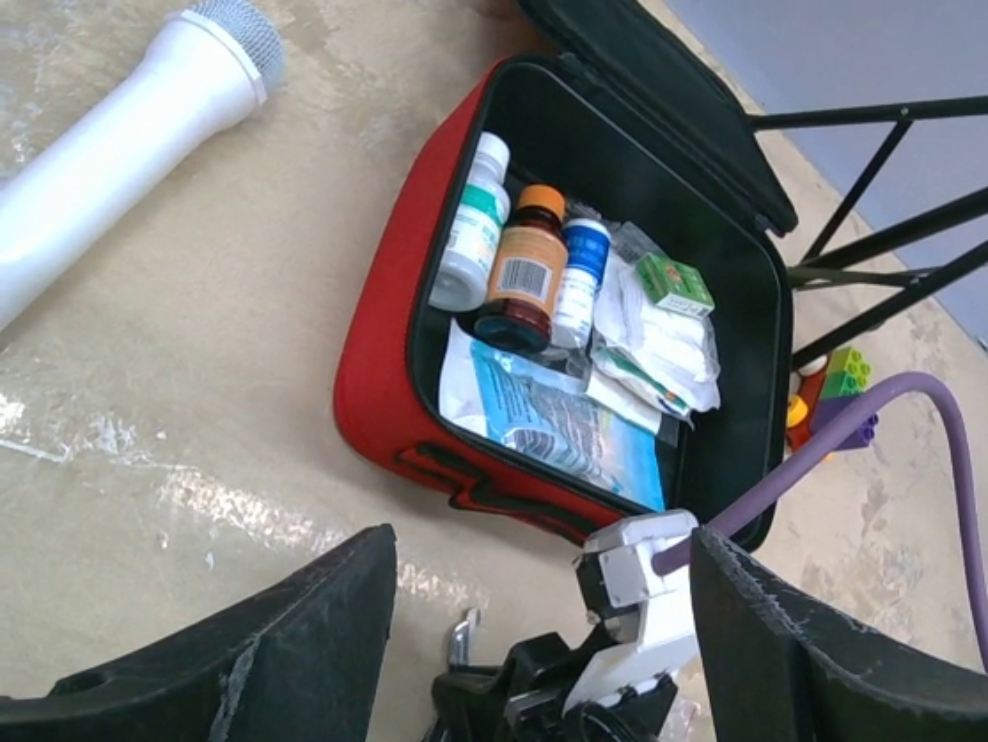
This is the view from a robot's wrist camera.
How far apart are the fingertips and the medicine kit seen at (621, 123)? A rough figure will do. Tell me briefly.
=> Close to 33 cm.
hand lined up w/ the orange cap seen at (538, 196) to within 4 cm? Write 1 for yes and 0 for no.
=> 0
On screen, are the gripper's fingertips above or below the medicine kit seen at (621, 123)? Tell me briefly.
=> In the image, the gripper's fingertips are below the medicine kit seen at (621, 123).
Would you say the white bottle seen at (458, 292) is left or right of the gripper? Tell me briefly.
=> That's left.
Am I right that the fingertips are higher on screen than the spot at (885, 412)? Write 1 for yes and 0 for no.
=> 0.
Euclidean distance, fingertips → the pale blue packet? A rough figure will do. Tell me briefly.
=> It's 24 cm.
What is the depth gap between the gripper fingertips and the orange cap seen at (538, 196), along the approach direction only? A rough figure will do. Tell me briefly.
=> Around 30 cm to go.
